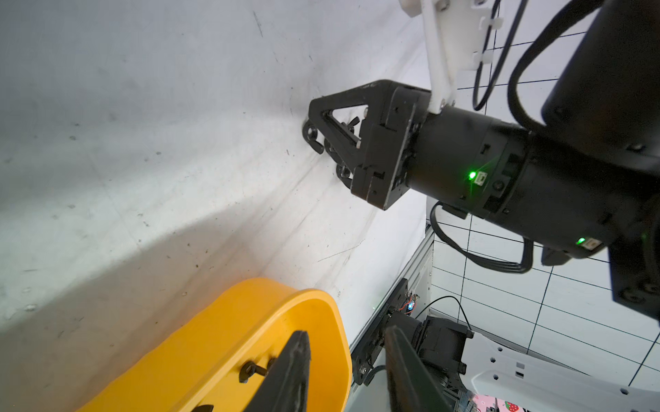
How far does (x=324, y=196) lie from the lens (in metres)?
0.250

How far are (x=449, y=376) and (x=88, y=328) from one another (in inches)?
15.79

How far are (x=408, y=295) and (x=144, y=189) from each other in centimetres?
51.3

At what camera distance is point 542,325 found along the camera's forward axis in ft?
1.750

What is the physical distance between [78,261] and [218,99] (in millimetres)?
107

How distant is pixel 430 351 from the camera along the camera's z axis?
350mm

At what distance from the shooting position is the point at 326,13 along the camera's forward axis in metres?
0.206

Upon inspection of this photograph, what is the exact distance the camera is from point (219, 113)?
0.499 ft

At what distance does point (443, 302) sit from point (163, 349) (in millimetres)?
727

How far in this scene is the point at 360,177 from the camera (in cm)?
13.9

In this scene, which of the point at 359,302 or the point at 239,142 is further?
the point at 359,302

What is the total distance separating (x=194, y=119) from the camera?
14.2cm

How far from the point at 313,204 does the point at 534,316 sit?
0.635 metres

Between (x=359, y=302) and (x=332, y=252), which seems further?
(x=359, y=302)

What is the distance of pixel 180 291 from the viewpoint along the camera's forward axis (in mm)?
154

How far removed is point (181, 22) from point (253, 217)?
0.119 meters

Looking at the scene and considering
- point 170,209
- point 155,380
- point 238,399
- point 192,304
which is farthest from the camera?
point 238,399

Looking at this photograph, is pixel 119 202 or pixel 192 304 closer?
pixel 119 202

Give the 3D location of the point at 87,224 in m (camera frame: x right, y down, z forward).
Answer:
(-0.115, 0.008, 0.114)

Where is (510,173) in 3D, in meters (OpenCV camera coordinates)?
(0.091, -0.016, 0.114)

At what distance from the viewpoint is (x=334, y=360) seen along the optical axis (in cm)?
20.3

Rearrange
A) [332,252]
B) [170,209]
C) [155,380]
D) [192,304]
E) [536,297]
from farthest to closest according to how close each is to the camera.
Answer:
1. [536,297]
2. [332,252]
3. [192,304]
4. [170,209]
5. [155,380]

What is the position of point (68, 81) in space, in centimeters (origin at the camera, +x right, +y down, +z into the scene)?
(-11.0, -5.0, 10.2)
